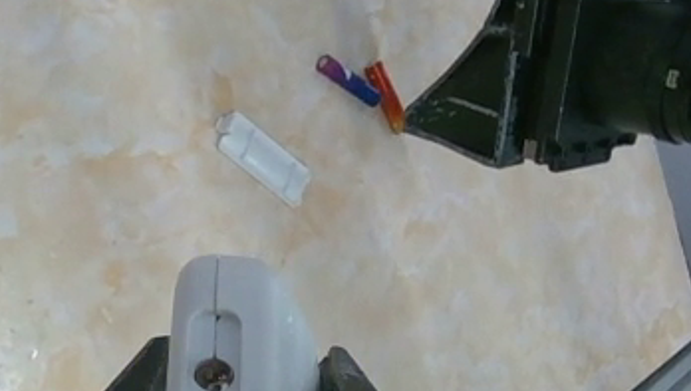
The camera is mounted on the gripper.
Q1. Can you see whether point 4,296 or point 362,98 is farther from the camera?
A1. point 362,98

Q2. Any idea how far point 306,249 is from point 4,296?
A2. 16.7 centimetres

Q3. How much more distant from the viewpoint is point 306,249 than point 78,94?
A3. 8.0 centimetres

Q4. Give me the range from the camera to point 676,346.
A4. 71.1 centimetres

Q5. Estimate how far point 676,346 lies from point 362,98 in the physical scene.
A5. 37.6 centimetres

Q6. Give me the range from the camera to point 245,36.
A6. 44.5 centimetres

